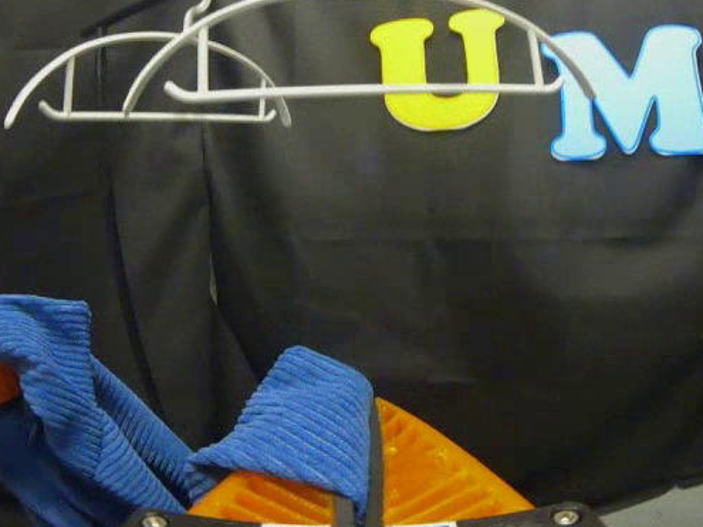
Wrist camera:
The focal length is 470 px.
Work out how much farther the spot at pixel (178, 351) lies from the camera than the cloth at (298, 419) does. A rough figure will do. Reply in plain English.
Answer:
The difference in camera distance, the spot at pixel (178, 351) minus the cloth at (298, 419), is 94 cm.
Camera-to-spot at pixel (554, 455) range? A rough figure will do. Reply in plain English.
Answer:
The camera depth at the spot at pixel (554, 455) is 86 cm.
Tell me the distance from the viewpoint to the spot at pixel (208, 230). A rough figure will do. Reply in plain English.
Answer:
The distance from the camera to the spot at pixel (208, 230) is 118 cm.
Estimate the distance that separates the cloth at (298, 419) and the spot at pixel (178, 351). A rough figure will do. Reply in plain English.
Answer:
The distance from the cloth at (298, 419) to the spot at pixel (178, 351) is 105 cm.
